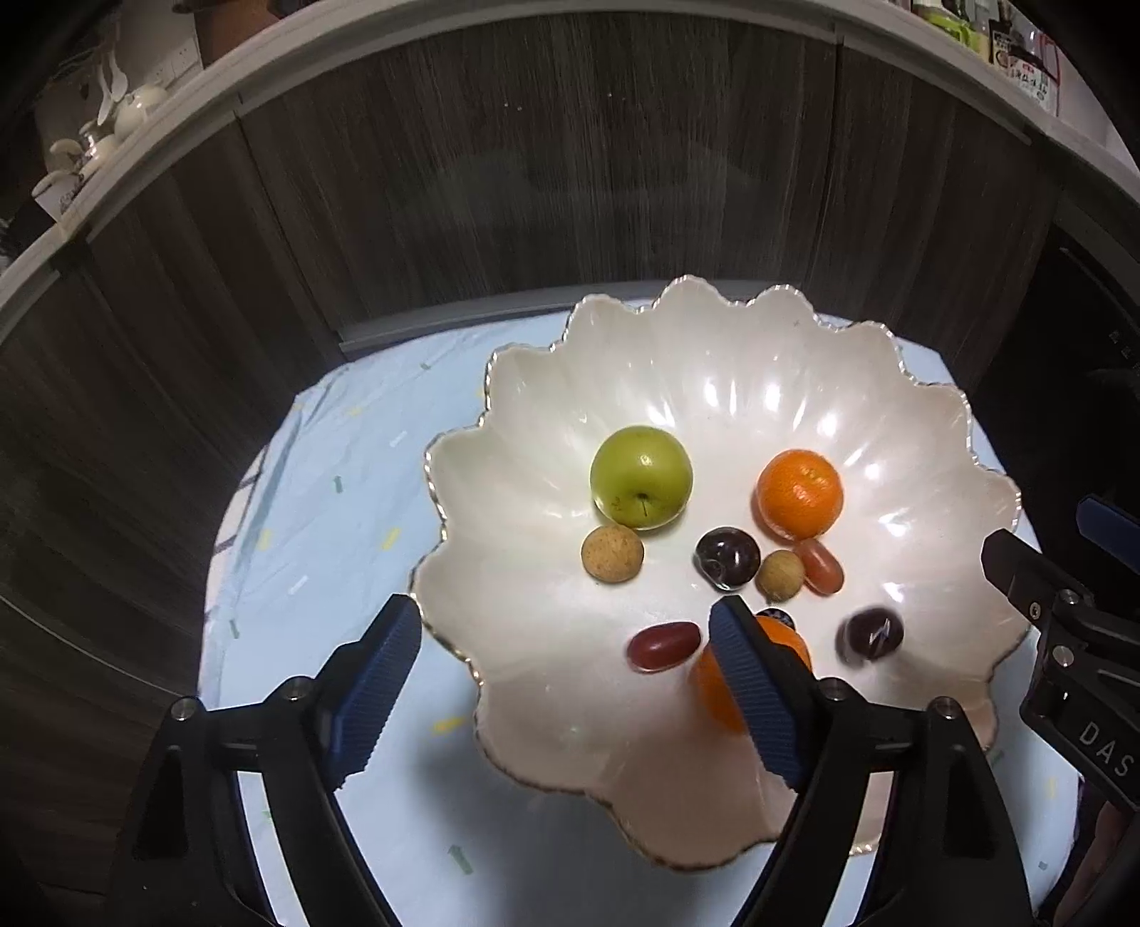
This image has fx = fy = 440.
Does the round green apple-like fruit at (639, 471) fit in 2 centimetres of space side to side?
Nope
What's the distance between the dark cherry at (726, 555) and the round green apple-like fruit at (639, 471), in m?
0.054 metres
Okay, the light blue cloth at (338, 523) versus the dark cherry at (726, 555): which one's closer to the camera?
The dark cherry
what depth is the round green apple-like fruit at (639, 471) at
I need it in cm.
18.8 centimetres
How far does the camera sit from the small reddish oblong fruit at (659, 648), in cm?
17.1 centimetres
